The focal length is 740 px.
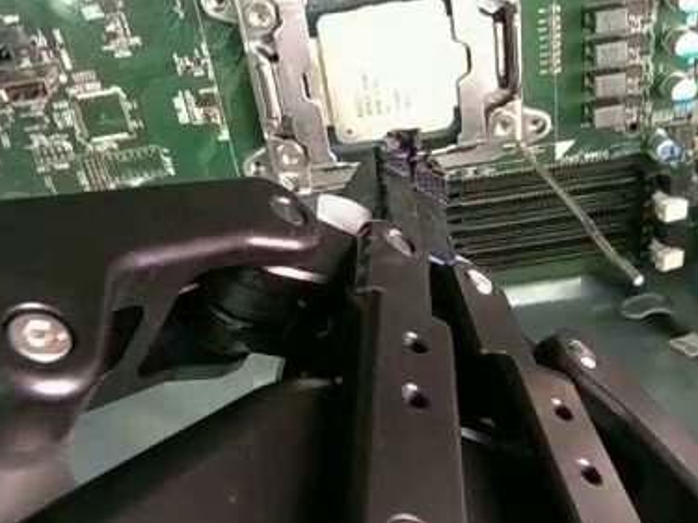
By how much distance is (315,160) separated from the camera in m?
0.240

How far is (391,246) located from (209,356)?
0.034m

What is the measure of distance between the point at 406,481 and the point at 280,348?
4.5 cm

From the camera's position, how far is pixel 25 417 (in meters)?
0.067

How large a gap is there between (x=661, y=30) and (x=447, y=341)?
0.174 metres

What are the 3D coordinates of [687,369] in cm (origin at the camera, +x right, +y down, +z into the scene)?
(10.8, 3.4, 23.6)

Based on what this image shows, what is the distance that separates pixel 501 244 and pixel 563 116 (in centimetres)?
5.1

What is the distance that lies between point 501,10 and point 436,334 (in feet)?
0.501

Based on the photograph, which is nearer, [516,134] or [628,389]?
[628,389]

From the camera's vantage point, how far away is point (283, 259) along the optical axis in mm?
107

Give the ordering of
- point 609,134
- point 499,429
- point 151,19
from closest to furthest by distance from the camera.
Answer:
1. point 499,429
2. point 151,19
3. point 609,134

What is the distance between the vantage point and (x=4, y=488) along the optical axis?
67mm

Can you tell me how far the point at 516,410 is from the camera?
9.4 cm

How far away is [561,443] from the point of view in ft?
0.288

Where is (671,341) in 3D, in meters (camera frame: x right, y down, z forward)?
(0.107, 0.026, 0.245)

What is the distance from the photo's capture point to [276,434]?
3.14 inches

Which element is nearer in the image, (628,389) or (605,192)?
(628,389)

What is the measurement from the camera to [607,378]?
4.52 inches

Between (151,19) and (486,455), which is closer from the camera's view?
(486,455)

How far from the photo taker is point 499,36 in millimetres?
221

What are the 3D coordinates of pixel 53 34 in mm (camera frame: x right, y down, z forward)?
(-91, -70, 222)

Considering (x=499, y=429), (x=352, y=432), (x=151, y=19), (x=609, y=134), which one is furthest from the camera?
(x=609, y=134)
